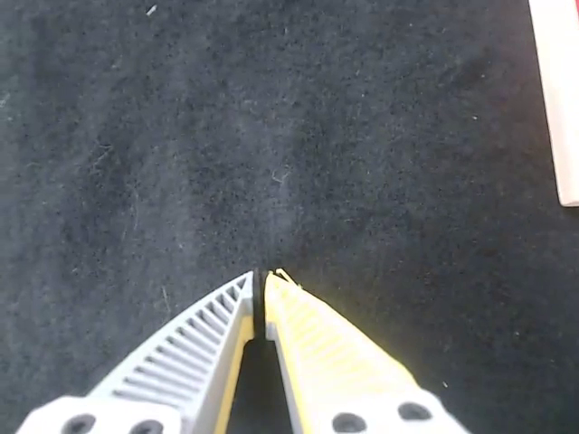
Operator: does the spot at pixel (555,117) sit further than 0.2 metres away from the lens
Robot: no
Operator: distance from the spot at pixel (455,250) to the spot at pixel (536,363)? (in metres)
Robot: approximately 0.041 metres
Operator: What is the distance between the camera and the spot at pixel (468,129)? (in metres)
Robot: approximately 0.135 metres
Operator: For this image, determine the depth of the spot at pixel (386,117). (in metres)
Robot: approximately 0.137 metres
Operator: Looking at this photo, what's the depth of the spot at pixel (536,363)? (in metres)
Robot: approximately 0.125 metres
